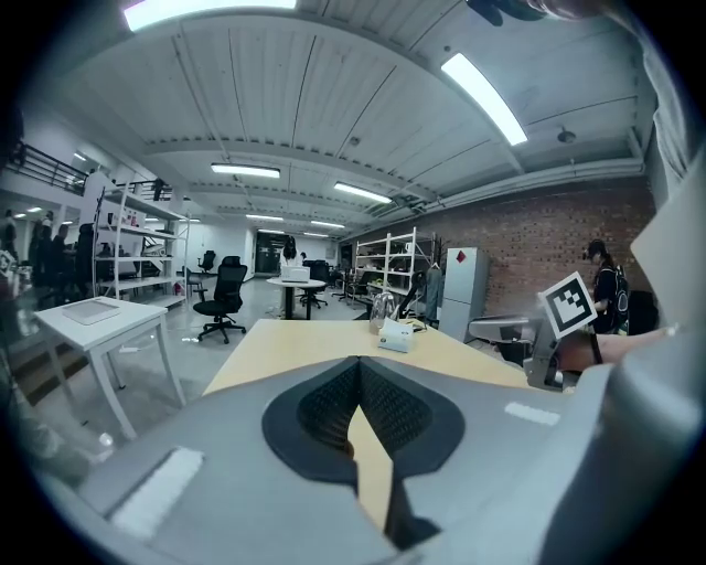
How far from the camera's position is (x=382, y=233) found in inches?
217.83

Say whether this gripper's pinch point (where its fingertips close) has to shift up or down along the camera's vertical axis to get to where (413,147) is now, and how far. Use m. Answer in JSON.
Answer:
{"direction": "up", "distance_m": 1.944}

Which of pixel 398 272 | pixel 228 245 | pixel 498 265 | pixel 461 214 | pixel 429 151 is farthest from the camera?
pixel 228 245

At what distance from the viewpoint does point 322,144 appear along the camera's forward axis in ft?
6.699

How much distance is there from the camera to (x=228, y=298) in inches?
78.00

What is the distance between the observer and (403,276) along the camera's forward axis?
13.842ft

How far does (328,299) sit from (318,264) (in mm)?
1219

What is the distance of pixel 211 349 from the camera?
4.916 ft

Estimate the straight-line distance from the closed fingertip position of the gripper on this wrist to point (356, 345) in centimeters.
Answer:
60.5

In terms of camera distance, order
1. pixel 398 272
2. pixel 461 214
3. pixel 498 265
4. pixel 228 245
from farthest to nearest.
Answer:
pixel 228 245 > pixel 398 272 > pixel 461 214 > pixel 498 265

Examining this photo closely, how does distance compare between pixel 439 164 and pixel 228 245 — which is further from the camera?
pixel 228 245

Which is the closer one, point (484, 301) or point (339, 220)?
point (484, 301)

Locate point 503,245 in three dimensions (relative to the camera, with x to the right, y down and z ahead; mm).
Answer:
(2388, -532, 2142)

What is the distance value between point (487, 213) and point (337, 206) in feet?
11.685

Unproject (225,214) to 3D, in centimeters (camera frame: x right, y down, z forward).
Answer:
(-433.3, -212.9, 451.8)

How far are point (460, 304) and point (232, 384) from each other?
2779 millimetres

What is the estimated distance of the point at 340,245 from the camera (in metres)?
5.934

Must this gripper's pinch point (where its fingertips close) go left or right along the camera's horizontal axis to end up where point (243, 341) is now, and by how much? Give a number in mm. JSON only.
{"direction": "left", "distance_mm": 458}

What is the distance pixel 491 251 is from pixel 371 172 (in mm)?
2471

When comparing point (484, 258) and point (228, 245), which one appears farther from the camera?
point (228, 245)

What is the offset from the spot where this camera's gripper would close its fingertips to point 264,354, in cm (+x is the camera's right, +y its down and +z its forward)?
(-32.9, 21.6, 40.2)

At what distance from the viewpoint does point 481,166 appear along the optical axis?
1.995 meters

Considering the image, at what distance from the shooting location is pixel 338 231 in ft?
18.958

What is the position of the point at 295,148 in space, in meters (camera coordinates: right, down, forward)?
(-0.934, -2.009, 2.100)

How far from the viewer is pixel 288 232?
5367 mm

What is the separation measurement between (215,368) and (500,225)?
13.993 ft

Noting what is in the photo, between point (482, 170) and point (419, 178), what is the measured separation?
114.1cm
